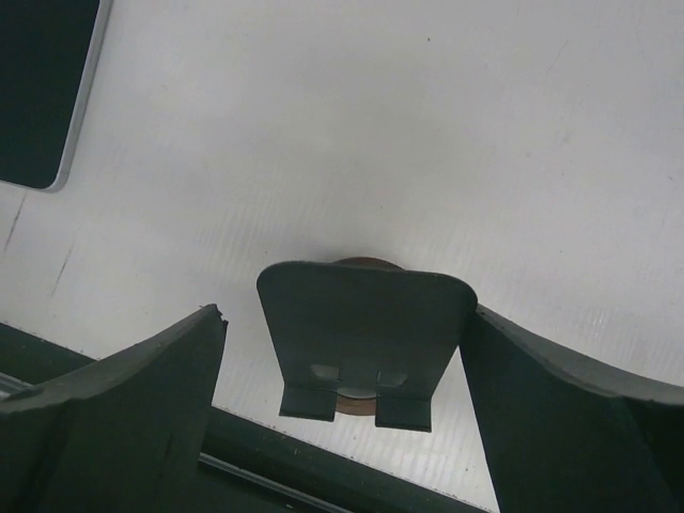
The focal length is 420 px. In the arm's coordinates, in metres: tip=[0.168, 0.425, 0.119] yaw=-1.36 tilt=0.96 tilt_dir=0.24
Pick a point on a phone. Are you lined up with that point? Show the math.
Phone: pixel (50, 37)
Spot straight below the gripper: (339, 311)
Error right in the picture ≈ -0.185 m
Error up in the picture ≈ 0.165 m
Picture right, in the arm's axes = (cos(yaw), sin(yaw)) = (cos(-1.36), sin(-1.36)) = (0.209, -0.978)
Picture up, in the arm's axes = (-sin(yaw), cos(yaw)) = (0.978, 0.209)
Move = error right · picture right + error up · picture up = -0.185 · (0.209, -0.978) + 0.165 · (0.978, 0.209) = (0.123, 0.215) m
Goal = tip + move = (0.168, 0.425) + (0.123, 0.215) = (0.291, 0.640) m
Distance to move = √(0.123² + 0.215²) = 0.248 m
Lined up (within 0.02 m)? 0.248 ≥ 0.02, so no
